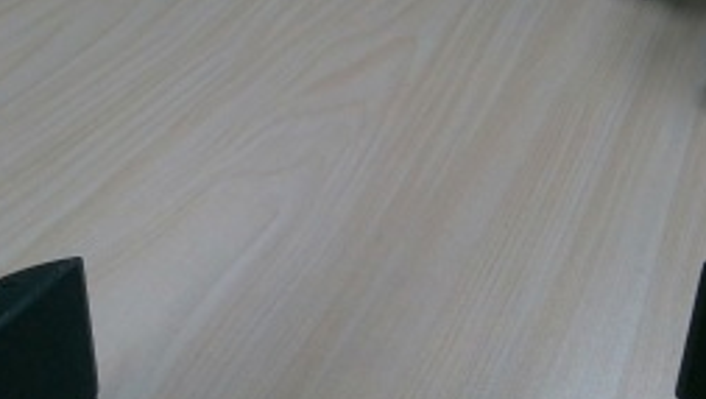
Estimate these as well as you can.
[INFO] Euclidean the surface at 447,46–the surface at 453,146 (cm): 7.1
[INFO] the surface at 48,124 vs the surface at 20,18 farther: surface at 20,18
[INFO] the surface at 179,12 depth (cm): 29.4
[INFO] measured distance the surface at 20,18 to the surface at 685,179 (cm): 30.0
